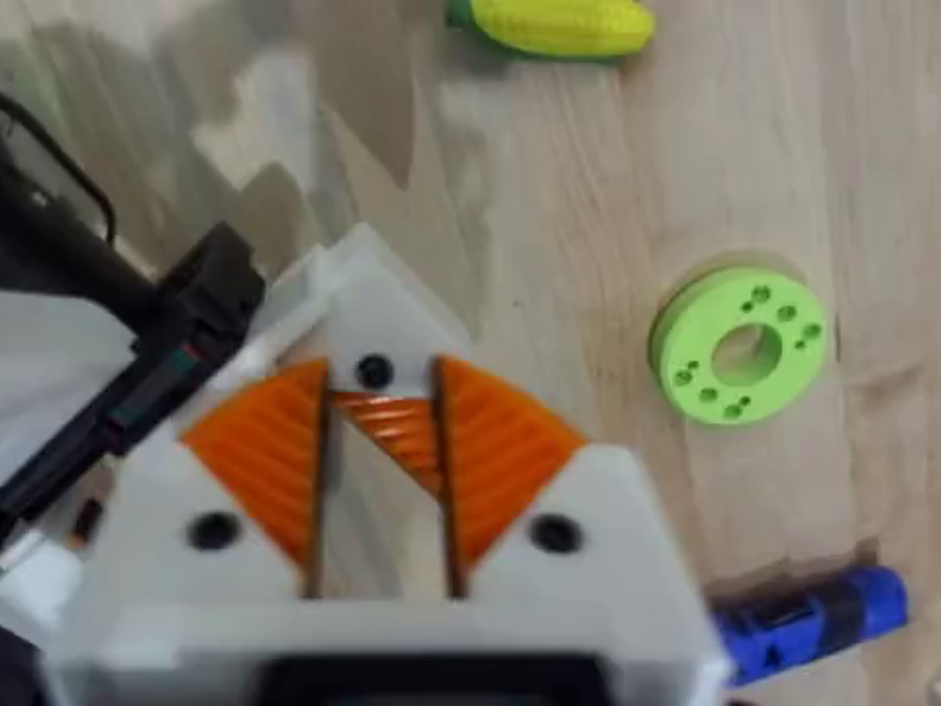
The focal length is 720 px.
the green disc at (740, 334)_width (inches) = 3
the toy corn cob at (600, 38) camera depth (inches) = 12
